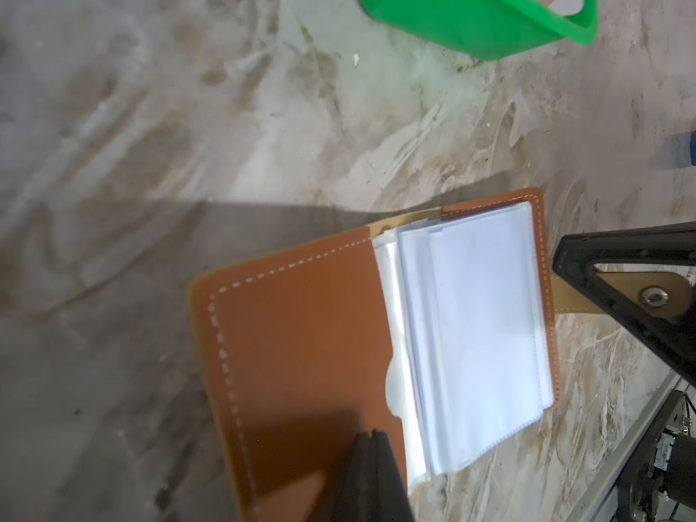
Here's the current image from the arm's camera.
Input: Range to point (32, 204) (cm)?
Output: 7.2 cm
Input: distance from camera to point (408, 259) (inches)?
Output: 4.7 in
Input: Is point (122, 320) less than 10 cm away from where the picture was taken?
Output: yes
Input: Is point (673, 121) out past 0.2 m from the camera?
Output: yes
